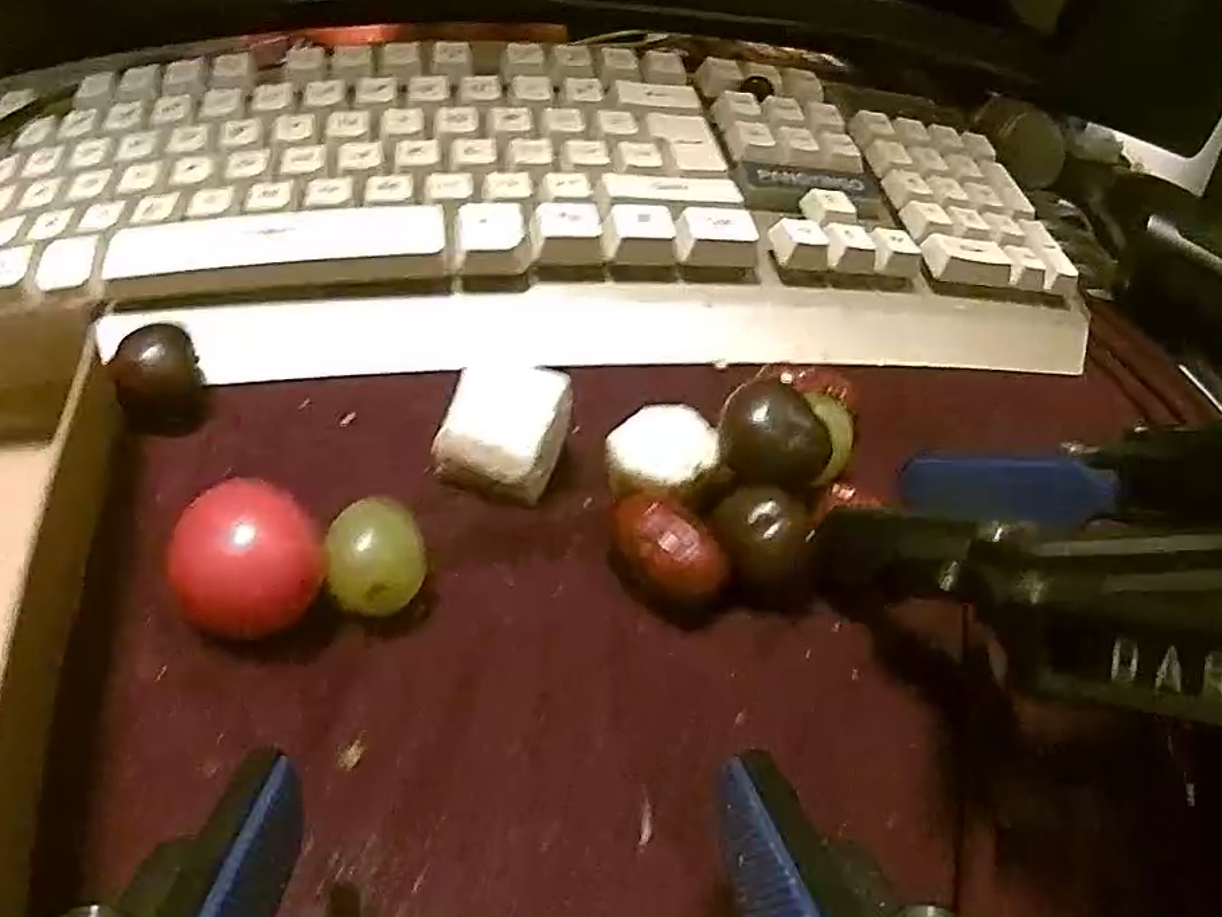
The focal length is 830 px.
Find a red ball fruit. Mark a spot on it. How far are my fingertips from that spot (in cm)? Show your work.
Where the fingertips would meet: at (509, 762), depth: about 13.1 cm
Red ball fruit: at (246, 550), depth: about 15.2 cm
Ahead = object depth - fingertip depth = 15.2 - 13.1 = 2.1 cm
Right of the fingertips: about -5.0 cm
Down from the fingertips: about -3.4 cm
Total distance = sqrt(ahead^2 + right^2 + down^2) = sqrt(2.1^2 + (-5.0)^2 + (-3.4)^2) = 6.4 cm
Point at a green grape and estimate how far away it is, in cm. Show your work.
Pixel: (373, 543)
Opposite edges: (376, 498), (376, 616)
Size in pixels = 616 - 498 = 118 px
Physical size: about 2.4 cm
Depth = focal length * physical size / size in pixels = 830 * 2.4 / 118 = 16.9 cm
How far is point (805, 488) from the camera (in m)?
0.183
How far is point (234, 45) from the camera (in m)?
0.285
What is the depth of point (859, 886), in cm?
8.2
